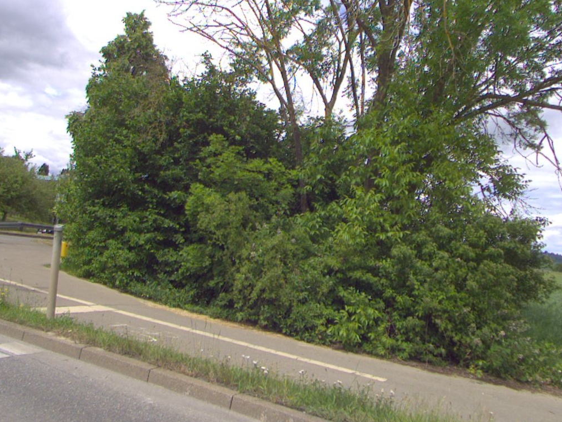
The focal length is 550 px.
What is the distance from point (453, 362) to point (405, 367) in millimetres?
1345

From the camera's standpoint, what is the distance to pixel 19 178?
45.5 metres

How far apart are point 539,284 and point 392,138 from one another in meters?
3.82

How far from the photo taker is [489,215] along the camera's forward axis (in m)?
10.5

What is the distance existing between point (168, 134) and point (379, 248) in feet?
19.6

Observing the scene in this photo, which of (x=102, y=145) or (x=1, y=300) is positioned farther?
(x=102, y=145)

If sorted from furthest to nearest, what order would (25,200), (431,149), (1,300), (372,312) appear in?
(25,200)
(431,149)
(372,312)
(1,300)

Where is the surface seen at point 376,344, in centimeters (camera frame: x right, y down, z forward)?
(174, 235, 1005)

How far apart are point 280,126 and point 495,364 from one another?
845 centimetres

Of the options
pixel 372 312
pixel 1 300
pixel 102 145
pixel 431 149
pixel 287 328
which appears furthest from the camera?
pixel 102 145

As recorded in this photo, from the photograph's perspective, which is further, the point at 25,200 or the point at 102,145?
the point at 25,200

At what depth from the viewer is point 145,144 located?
13.2 metres

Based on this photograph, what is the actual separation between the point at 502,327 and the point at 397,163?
3.78 metres

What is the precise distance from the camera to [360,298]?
1011cm

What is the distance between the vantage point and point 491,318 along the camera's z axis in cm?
1011

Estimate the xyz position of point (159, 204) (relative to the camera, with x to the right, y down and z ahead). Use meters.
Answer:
(-3.04, -0.16, 13.73)

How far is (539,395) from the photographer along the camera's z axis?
879 cm

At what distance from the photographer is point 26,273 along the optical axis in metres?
13.5

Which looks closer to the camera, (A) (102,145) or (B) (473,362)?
(B) (473,362)

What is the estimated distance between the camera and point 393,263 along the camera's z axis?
10349 mm

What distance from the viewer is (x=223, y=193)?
11764 mm

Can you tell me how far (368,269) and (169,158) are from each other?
620 cm

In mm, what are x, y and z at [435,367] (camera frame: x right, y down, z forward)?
(2706, 2641, 9616)
